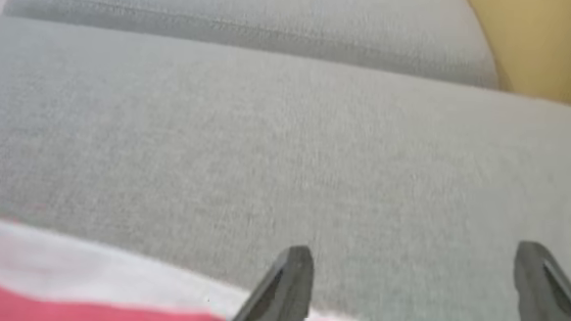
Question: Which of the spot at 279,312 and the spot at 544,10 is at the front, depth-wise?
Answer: spot at 279,312

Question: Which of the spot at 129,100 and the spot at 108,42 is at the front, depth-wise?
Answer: spot at 129,100

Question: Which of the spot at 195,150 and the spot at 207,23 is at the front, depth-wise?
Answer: spot at 195,150

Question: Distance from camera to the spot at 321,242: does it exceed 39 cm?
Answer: no

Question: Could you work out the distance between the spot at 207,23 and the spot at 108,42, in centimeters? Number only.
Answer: 20.9

